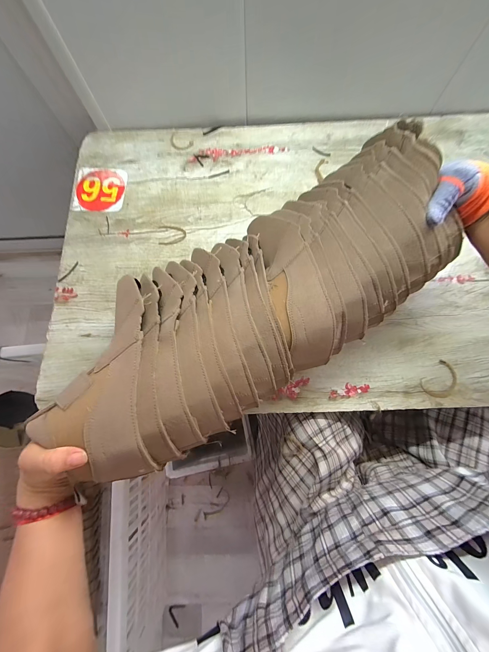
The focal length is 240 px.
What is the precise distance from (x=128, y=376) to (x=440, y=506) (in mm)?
308

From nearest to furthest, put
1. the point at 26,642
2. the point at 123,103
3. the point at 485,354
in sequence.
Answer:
the point at 26,642 → the point at 485,354 → the point at 123,103

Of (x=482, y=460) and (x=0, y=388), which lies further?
(x=0, y=388)

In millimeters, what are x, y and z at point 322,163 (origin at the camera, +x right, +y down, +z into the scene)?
(163, -339, 507)

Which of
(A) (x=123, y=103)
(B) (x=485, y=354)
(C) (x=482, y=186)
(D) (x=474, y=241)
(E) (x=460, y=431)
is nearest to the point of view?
(C) (x=482, y=186)

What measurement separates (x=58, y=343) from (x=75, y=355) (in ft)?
0.117

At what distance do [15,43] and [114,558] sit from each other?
93.3 cm

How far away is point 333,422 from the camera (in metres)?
0.398

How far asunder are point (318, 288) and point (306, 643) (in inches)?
11.59

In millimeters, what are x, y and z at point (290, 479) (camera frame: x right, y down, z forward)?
(74, 245, 388)

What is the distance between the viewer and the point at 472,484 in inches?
8.61

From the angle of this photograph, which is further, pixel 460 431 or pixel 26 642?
pixel 460 431

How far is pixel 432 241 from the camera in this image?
0.290 meters

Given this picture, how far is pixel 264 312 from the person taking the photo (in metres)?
0.257

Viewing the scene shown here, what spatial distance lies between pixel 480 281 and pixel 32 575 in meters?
0.728

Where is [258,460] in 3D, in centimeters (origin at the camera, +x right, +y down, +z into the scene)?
(3.3, 31.5, 57.0)

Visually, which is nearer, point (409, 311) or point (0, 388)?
point (409, 311)

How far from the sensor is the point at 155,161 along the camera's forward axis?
0.520 meters

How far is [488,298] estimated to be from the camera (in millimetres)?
426

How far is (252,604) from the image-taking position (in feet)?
0.734

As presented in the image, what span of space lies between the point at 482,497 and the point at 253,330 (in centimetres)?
23.7

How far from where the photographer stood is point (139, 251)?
460mm

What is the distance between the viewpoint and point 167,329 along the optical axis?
263mm
